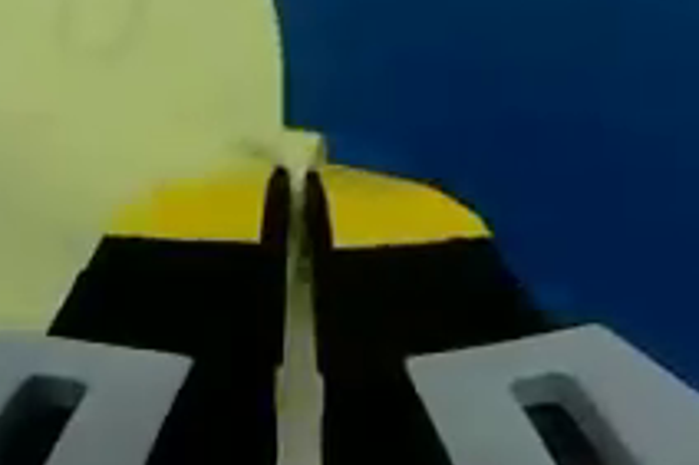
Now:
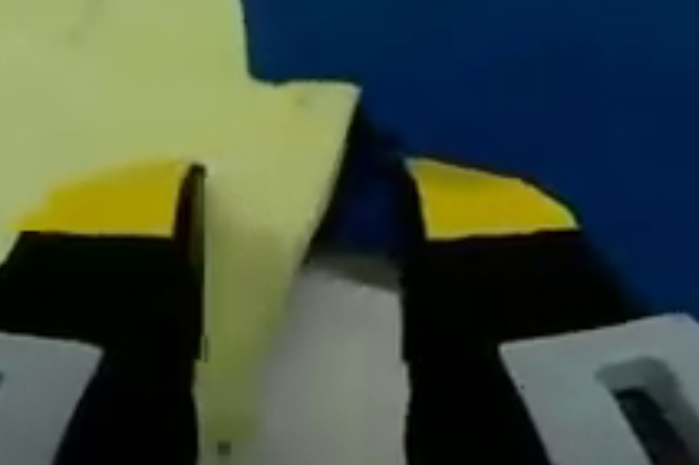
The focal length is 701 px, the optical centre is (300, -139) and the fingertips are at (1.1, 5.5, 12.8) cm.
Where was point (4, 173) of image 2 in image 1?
[42, 175]
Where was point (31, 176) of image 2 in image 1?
[77, 179]
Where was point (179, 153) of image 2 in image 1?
[255, 163]
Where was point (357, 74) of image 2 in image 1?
[358, 116]
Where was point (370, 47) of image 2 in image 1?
[397, 82]
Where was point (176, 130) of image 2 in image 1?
[211, 149]
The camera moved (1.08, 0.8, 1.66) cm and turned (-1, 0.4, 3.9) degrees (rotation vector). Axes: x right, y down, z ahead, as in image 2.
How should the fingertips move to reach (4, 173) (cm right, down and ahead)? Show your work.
Match in image 1: (42, 175)
Lens distortion: too large to triangulate
Depth by eye ≈ 15.4 cm
Right of the camera ≈ -7.5 cm
Down from the camera ≈ 7.9 cm
From the fingertips = (right, down, depth) - fingertips = (-7.5, 7.9, 15.4) - (1.1, 5.5, 12.8) = (-8.6, 2.4, 2.6) cm
Would the fingertips close on that exact spot? no
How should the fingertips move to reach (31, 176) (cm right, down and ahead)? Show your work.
Match in image 1: (77, 179)
Lens distortion: too large to triangulate
Depth by eye ≈ 14.9 cm
Right of the camera ≈ -6.5 cm
Down from the camera ≈ 7.7 cm
From the fingertips = (right, down, depth) - fingertips = (-6.5, 7.7, 14.9) - (1.1, 5.5, 12.8) = (-7.6, 2.2, 2.1) cm
Would the fingertips close on that exact spot? no
